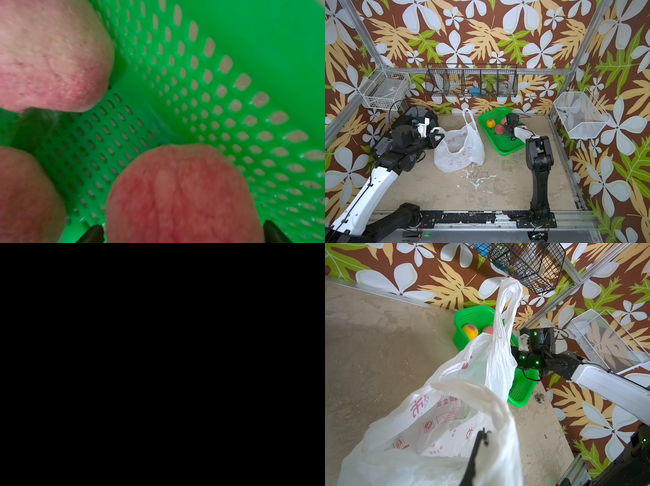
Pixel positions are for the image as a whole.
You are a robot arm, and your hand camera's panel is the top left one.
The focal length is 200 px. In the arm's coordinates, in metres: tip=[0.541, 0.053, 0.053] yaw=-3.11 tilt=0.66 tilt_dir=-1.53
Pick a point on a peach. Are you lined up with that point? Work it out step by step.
Peach: at (184, 213)
Going straight down, the gripper lands at: (179, 236)
Error right in the image ≈ 0.002 m
Error up in the image ≈ 0.016 m
Image right, in the arm's axes = (cos(yaw), sin(yaw)) = (cos(-3.11), sin(-3.11)) = (-1.000, -0.032)
Image up, in the arm's axes = (-sin(yaw), cos(yaw)) = (0.032, -1.000)
Move = error right * image right + error up * image up = 0.002 * (-1.000, -0.032) + 0.016 * (0.032, -1.000) = (-0.001, -0.016) m
Target = tip + move = (0.541, 0.053) + (-0.001, -0.016) = (0.540, 0.037) m
Distance to move = sqrt((-0.001)^2 + (-0.016)^2) = 0.016 m
Lined up (within 0.02 m)? 0.016 < 0.02, so yes
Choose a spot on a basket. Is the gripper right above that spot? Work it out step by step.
Basket: at (322, 71)
Going straight down, the gripper lands at: (179, 236)
Error right in the image ≈ 0.035 m
Error up in the image ≈ 0.052 m
Image right, in the arm's axes = (cos(yaw), sin(yaw)) = (cos(-3.11), sin(-3.11)) = (-1.000, -0.032)
Image up, in the arm's axes = (-sin(yaw), cos(yaw)) = (0.032, -1.000)
Move = error right * image right + error up * image up = 0.035 * (-1.000, -0.032) + 0.052 * (0.032, -1.000) = (-0.033, -0.053) m
Target = tip + move = (0.541, 0.053) + (-0.033, -0.053) = (0.508, 0.000) m
Distance to move = sqrt((-0.033)^2 + (-0.053)^2) = 0.062 m
Lined up (within 0.02 m)? 0.062 >= 0.02, so no
